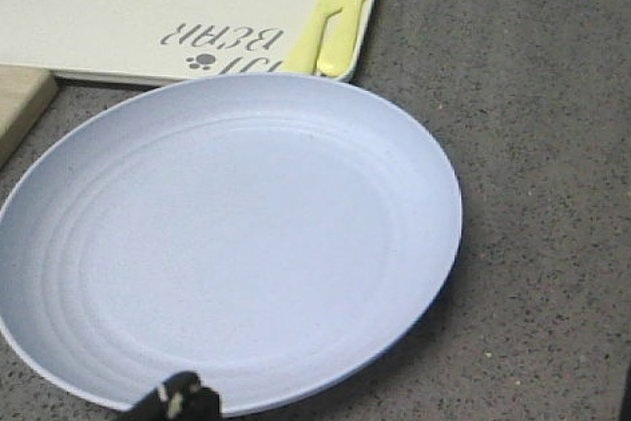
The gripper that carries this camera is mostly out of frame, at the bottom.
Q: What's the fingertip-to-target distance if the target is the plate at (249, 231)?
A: 257mm
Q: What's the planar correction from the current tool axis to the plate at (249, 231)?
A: 88mm to the left / 53mm down
